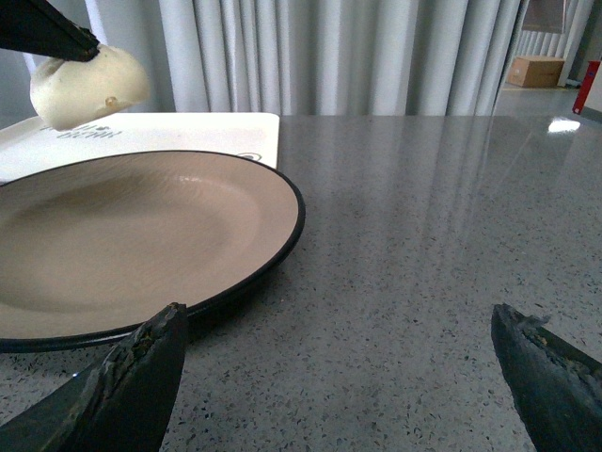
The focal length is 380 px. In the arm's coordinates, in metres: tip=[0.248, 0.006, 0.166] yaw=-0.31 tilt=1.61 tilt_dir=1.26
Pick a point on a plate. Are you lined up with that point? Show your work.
Plate: at (111, 239)
Spot straight below the gripper: below the image
Gap right in the image ≈ -0.150 m
Gap up in the image ≈ 0.164 m
Image right, in the arm's axes = (cos(yaw), sin(yaw)) = (cos(-0.31), sin(-0.31)) = (0.952, -0.305)
Image up, in the arm's axes = (-sin(yaw), cos(yaw)) = (0.305, 0.952)
Move = gap right * image right + gap up * image up = -0.150 * (0.952, -0.305) + 0.164 * (0.305, 0.952) = (-0.093, 0.202) m
Goal = tip + move = (0.248, 0.006) + (-0.093, 0.202) = (0.155, 0.208) m
Distance to move = sqrt((-0.093)^2 + 0.202^2) = 0.222 m
Lined up (within 0.02 m)? 0.222 >= 0.02, so no
